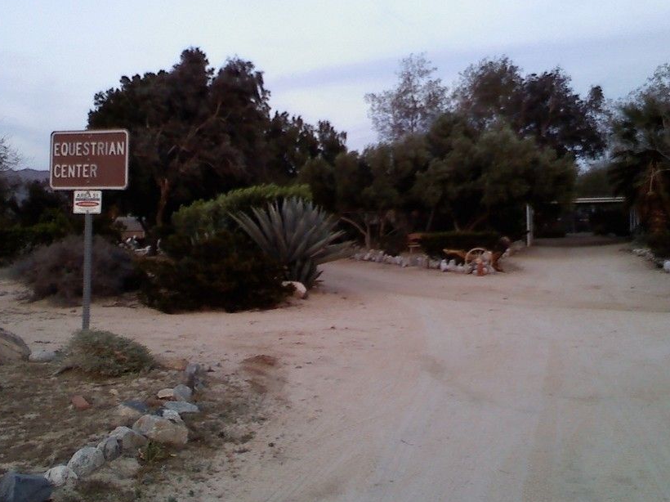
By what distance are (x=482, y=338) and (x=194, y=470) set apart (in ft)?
23.8

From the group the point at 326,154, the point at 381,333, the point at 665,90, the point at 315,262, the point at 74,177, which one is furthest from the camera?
the point at 326,154

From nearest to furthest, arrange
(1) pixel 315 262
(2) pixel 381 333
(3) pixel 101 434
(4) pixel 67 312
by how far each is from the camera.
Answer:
(3) pixel 101 434
(2) pixel 381 333
(4) pixel 67 312
(1) pixel 315 262

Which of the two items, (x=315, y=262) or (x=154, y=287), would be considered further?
(x=315, y=262)

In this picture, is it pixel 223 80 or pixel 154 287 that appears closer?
pixel 154 287

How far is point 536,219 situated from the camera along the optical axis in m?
47.6

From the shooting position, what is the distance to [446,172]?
3308cm

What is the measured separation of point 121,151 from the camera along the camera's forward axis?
10778 millimetres

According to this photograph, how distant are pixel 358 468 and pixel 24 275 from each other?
42.1 feet

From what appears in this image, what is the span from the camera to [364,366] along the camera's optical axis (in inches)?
416

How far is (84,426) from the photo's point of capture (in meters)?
6.97

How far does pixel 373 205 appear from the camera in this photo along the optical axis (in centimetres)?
3466

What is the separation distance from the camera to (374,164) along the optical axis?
3416cm

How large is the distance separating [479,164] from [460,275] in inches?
342

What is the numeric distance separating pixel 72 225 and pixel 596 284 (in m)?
14.6

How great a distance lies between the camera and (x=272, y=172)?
4906 centimetres

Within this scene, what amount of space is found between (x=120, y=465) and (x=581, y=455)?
145 inches

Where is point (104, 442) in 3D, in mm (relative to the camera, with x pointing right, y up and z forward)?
(-1722, -1435, 6210)

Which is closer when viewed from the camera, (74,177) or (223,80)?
(74,177)

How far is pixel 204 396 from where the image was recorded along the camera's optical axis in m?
8.45

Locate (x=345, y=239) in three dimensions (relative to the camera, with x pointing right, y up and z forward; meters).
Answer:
(0.47, 0.55, 38.31)

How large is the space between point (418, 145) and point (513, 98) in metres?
22.9

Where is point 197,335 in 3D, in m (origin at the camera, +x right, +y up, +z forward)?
(-2.12, -1.30, 12.78)
